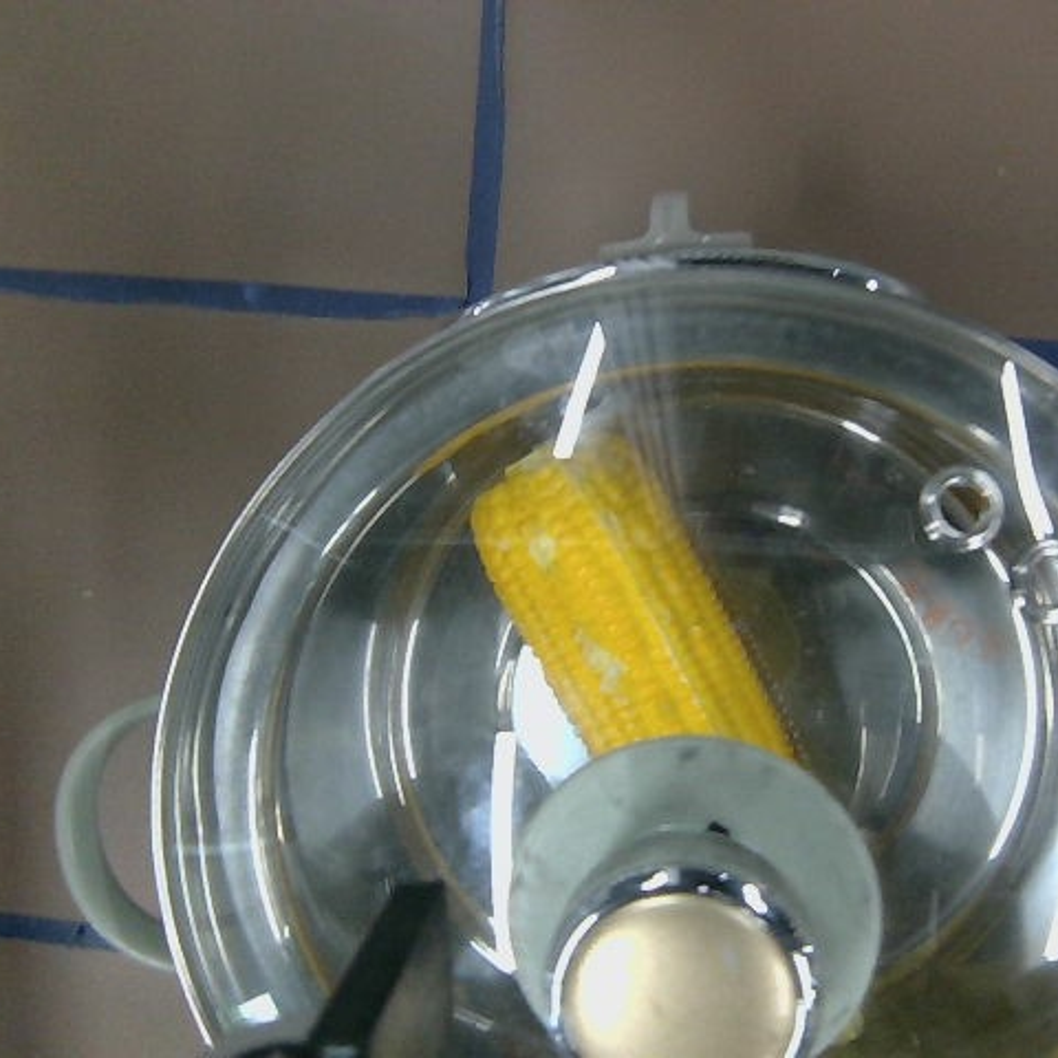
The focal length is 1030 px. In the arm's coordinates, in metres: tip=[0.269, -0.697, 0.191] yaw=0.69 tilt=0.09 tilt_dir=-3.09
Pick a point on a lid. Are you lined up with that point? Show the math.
Lid: at (962, 607)
Spot straight below the gripper: (750, 889)
Error right in the image ≈ 0.062 m
Error up in the image ≈ 0.025 m
Image right, in the arm's axes = (cos(yaw), sin(yaw)) = (cos(0.69), sin(0.69)) = (0.771, 0.637)
Image up, in the arm's axes = (-sin(yaw), cos(yaw)) = (-0.637, 0.771)
Move = error right × image right + error up × image up = 0.062 × (0.771, 0.637) + 0.025 × (-0.637, 0.771) = (0.032, 0.059) m
Goal = tip + move = (0.269, -0.697) + (0.032, 0.059) = (0.301, -0.638) m
Length of the move = √(0.032² + 0.059²) = 0.067 m
Lined up (within 0.02 m)? 0.067 ≥ 0.02, so no
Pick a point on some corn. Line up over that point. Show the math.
Corn: at (605, 585)
Spot straight below the gripper: (750, 889)
Error right in the image ≈ -0.036 m
Error up in the image ≈ 0.038 m
Image right, in the arm's axes = (cos(yaw), sin(yaw)) = (cos(0.69), sin(0.69)) = (0.771, 0.637)
Image up, in the arm's axes = (-sin(yaw), cos(yaw)) = (-0.637, 0.771)
Move = error right × image right + error up × image up = -0.036 × (0.771, 0.637) + 0.038 × (-0.637, 0.771) = (-0.052, 0.006) m
Goal = tip + move = (0.269, -0.697) + (-0.052, 0.006) = (0.217, -0.691) m
Length of the move = √((-0.052)² + 0.006²) = 0.052 m
Lined up before moving (within 0.02 m)? 0.052 ≥ 0.02, so no
